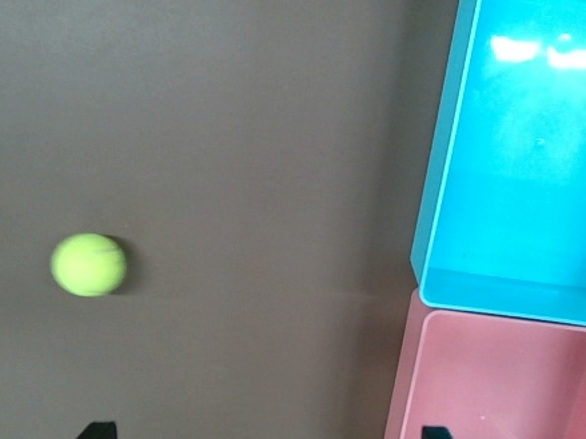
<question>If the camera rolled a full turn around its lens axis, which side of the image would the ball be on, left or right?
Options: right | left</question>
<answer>left</answer>
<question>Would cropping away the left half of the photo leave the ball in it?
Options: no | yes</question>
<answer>no</answer>
